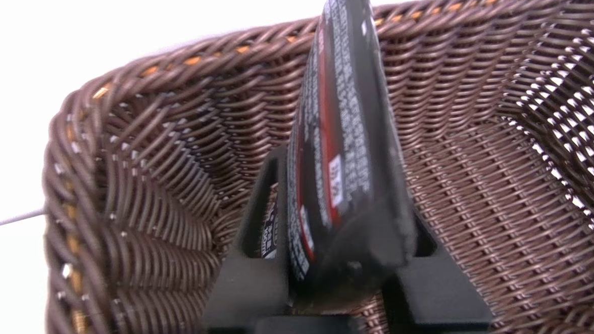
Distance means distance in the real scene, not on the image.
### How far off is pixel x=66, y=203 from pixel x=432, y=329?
10.5 centimetres

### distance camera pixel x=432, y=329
6.5 centimetres

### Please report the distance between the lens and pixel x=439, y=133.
23.0 centimetres

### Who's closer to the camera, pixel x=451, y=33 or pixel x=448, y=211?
Pixel x=451, y=33

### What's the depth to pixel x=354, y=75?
6.2 centimetres

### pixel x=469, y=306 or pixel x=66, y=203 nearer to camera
Pixel x=469, y=306

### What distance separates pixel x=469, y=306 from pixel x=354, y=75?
5.4 centimetres

